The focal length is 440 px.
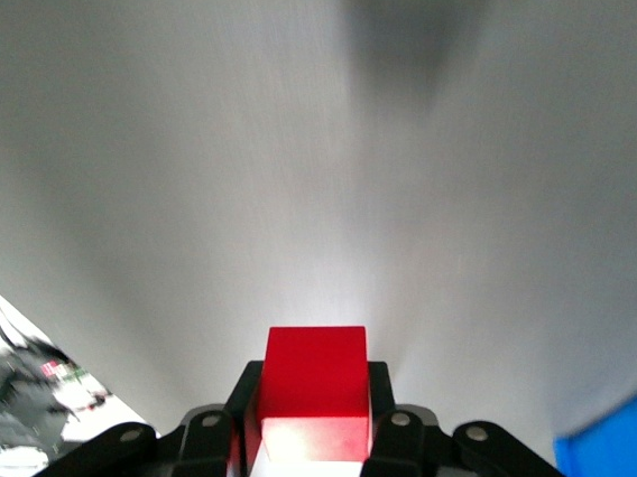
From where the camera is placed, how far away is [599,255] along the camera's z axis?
258mm

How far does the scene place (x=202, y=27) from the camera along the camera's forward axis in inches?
6.79

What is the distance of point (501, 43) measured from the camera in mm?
166

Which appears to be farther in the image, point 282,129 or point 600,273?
point 600,273

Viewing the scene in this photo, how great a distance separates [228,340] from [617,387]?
0.374m

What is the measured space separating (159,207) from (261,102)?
4.06 inches

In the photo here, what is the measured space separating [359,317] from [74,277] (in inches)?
8.55

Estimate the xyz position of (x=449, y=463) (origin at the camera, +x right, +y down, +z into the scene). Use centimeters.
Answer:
(3.2, 5.5, 10.4)

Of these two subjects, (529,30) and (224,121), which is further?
(224,121)

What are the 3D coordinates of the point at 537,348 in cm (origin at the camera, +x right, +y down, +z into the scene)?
(18.5, 9.4, 35.7)

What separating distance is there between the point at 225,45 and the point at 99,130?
0.087 metres

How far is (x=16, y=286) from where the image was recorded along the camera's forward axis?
0.350m

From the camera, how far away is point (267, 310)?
0.345 metres

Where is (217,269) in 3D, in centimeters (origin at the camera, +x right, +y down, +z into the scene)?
(-7.0, 2.2, 30.5)

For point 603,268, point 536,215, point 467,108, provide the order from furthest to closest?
point 603,268, point 536,215, point 467,108

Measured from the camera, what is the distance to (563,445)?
50.9cm

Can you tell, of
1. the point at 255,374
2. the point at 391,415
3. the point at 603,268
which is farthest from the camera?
the point at 603,268

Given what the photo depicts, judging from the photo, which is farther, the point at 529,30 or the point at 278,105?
the point at 278,105

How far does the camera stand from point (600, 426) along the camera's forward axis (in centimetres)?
45.6

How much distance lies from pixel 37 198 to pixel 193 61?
0.490ft

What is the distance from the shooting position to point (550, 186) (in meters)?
0.219

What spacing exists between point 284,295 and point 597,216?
20.9cm

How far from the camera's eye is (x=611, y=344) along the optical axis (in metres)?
0.340
